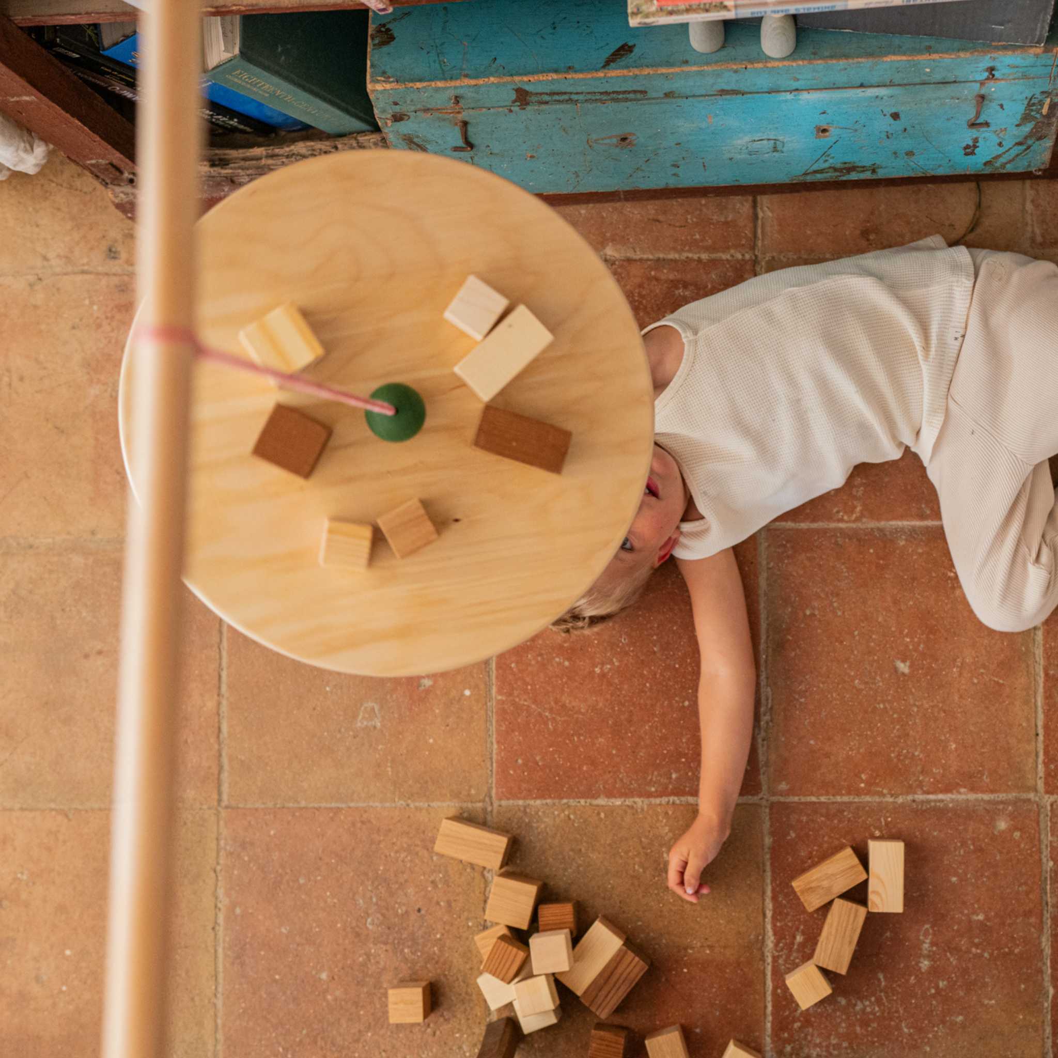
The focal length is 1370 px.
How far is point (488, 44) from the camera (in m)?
1.321
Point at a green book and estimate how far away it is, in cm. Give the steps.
Position in the image: (296, 63)
Opposite edges: (203, 36), (366, 87)
Span in pixels = √((366 - 203)² + (87 - 36)²) = 171 px
Actual span ≈ 16.9 cm
Depth = focal length · actual span / span in pixels = 1370 · 16.9 / 171 = 135.4 cm
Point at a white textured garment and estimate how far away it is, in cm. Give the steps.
Position in the image: (809, 381)
Opposite edges: (676, 549), (968, 257)
Span in pixels = √((968 - 676)² + (549 - 257)²) = 413 px
Actual span ≈ 42.1 cm
Depth = focal length · actual span / span in pixels = 1370 · 42.1 / 413 = 139.7 cm
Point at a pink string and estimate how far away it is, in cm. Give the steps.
Position in the image: (259, 370)
Opposite edges: (137, 326), (394, 413)
Span in pixels = √((394 - 137)² + (413 - 326)²) = 271 px
Actual span ≈ 19.3 cm
Depth = focal length · actual span / span in pixels = 1370 · 19.3 / 271 = 97.6 cm
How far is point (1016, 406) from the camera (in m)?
1.390
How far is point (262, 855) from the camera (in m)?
1.584
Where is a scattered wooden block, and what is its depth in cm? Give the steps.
Position in the image: (503, 354)
Opposite edges: (468, 385), (539, 321)
Span in pixels = √((539 - 468)² + (385 - 321)²) = 96 px
Actual span ≈ 7.1 cm
Depth = focal length · actual span / span in pixels = 1370 · 7.1 / 96 = 101.3 cm
